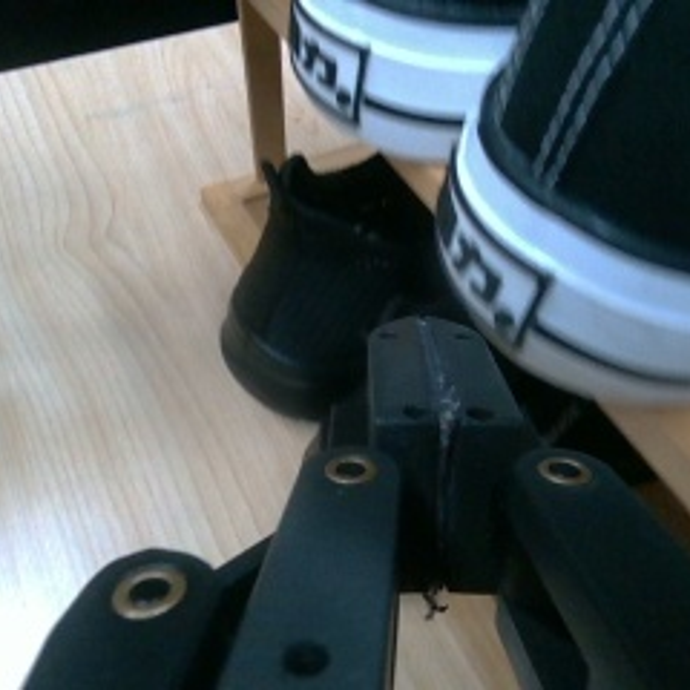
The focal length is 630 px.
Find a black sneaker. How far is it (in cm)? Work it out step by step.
Pixel: (332, 277)
Edges: (251, 263), (401, 304)
Apparent size = sqrt((401 - 251)^2 + (304 - 263)^2) = 156 px
True size: about 6.7 cm
Distance = focal length * true size / apparent size = 630 * 6.7 / 156 = 27.1 cm
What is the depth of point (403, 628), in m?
0.260
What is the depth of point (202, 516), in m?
0.284
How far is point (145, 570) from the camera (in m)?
0.061
